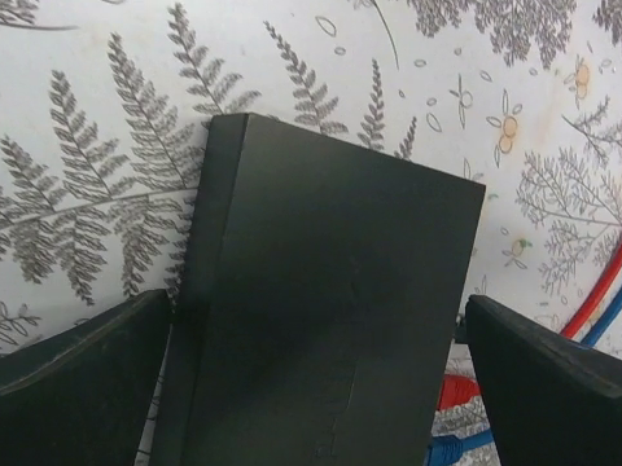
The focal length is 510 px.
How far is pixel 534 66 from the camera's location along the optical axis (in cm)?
23.0

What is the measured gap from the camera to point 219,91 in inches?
6.03

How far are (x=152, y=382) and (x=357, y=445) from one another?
75mm

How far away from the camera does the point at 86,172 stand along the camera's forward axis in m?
0.14

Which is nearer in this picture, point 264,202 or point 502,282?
point 264,202

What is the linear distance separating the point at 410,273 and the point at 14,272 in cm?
11.8

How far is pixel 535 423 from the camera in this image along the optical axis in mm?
100

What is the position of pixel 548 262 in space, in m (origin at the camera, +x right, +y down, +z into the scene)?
(0.123, 0.015, 0.260)

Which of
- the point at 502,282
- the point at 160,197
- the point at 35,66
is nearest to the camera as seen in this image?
the point at 35,66

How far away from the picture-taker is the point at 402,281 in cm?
17.1

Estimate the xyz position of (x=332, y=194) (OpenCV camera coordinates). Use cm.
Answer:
(0.6, -1.1, 15.0)

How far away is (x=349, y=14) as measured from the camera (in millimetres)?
173

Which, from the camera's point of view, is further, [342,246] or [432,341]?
[432,341]

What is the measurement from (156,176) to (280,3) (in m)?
0.07

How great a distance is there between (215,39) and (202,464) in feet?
0.40

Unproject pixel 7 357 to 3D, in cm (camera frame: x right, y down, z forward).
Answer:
(-5.6, 2.3, 9.4)

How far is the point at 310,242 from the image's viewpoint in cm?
14.9

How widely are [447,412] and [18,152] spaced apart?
0.20m

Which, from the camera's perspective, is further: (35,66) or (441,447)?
(441,447)

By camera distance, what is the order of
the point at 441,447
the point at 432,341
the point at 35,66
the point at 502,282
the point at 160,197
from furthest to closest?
the point at 502,282
the point at 441,447
the point at 432,341
the point at 160,197
the point at 35,66

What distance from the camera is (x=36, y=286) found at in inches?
5.28

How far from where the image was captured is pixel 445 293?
18.4 centimetres

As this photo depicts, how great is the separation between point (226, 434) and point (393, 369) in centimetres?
6.3
